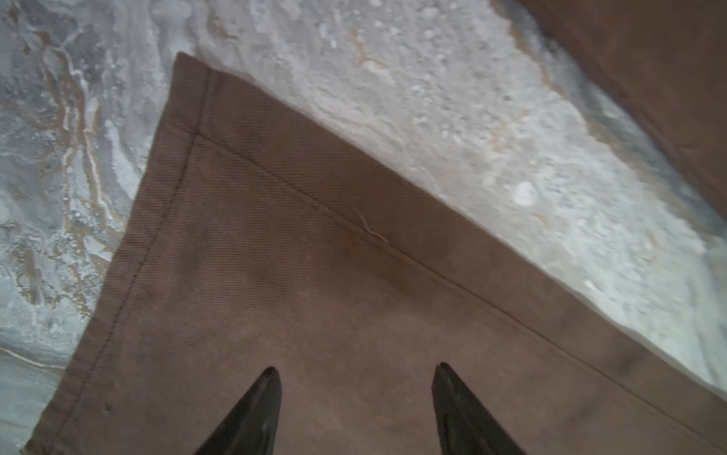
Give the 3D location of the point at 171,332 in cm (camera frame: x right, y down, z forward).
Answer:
(-9.6, 4.8, 13.3)

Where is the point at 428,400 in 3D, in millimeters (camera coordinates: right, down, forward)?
(38, 82, 134)

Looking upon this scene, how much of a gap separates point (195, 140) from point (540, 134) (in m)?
0.154

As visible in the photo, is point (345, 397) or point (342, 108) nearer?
point (342, 108)

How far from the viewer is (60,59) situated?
0.370 feet

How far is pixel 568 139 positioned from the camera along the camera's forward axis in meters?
0.111

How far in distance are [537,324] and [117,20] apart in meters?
0.230

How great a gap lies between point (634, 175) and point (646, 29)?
0.054m

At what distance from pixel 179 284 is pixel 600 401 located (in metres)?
0.222

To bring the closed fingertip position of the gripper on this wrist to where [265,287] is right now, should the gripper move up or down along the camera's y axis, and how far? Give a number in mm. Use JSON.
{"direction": "up", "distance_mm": 26}

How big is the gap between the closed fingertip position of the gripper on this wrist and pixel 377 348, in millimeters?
38

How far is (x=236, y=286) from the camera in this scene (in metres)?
0.127

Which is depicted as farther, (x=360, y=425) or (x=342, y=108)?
(x=360, y=425)

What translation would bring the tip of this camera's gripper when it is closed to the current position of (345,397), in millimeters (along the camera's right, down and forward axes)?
(-5, 30, 42)

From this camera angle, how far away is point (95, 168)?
4.74 inches

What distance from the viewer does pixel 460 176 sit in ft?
0.377

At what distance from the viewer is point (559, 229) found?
0.384ft

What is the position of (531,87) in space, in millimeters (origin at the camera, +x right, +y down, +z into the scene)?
(75, -58, 108)

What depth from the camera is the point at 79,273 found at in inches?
5.11

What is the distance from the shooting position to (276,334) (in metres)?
0.131

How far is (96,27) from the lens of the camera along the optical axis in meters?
0.110

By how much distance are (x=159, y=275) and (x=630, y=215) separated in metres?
0.224

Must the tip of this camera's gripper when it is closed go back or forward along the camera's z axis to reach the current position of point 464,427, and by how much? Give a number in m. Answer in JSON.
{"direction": "back", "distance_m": 0.026}

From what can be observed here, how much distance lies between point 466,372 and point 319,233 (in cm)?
10.0
